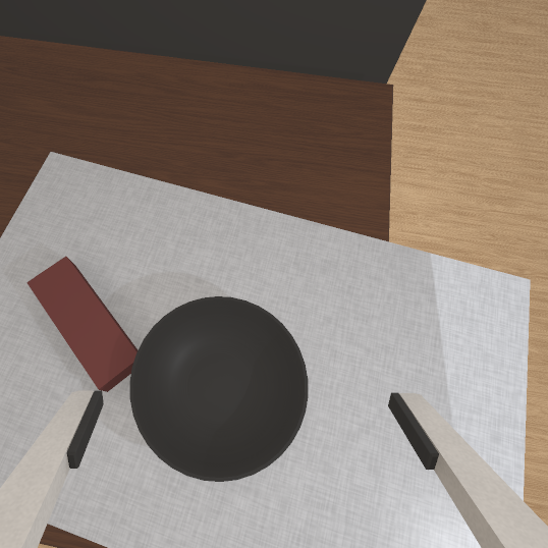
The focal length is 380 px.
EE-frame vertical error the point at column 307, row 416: 19.6 centimetres down
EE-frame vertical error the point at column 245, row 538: 27.1 centimetres down
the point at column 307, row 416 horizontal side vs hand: Right
